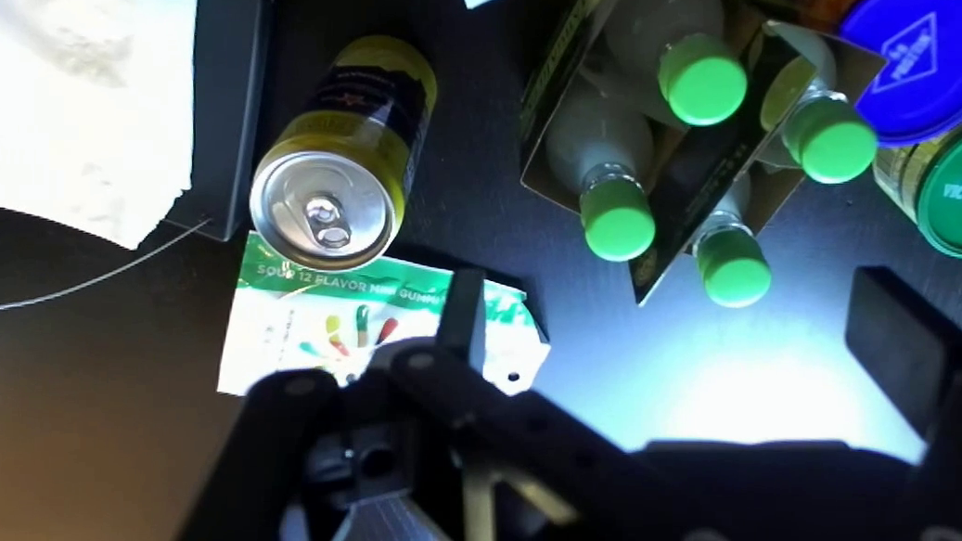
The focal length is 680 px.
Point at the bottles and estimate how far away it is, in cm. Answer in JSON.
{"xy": [602, 142], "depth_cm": 28.1}
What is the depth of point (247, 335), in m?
0.431
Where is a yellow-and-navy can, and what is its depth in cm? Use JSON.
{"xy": [349, 151], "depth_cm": 24.6}
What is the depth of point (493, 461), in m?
0.089
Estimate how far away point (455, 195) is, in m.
0.421
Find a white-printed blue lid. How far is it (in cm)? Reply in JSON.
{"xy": [929, 58], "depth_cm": 32.2}
